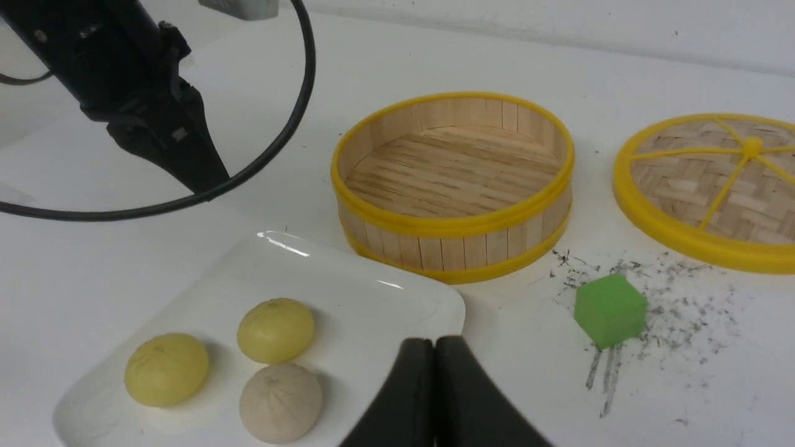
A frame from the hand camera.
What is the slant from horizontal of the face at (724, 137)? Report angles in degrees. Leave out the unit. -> 8
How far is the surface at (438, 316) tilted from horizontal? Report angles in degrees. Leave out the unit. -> 32
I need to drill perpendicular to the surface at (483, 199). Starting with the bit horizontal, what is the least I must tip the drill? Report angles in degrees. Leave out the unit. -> 82
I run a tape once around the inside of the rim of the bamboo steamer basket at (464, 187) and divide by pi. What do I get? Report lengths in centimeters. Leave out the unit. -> 20.6
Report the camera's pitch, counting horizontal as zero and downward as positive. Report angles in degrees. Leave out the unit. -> 38
